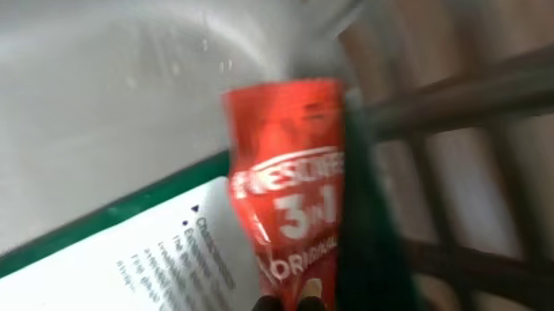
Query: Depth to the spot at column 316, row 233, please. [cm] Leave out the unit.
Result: 9.2
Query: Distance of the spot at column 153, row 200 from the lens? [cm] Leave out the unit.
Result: 11.4
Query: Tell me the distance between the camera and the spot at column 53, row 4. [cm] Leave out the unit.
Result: 11.0
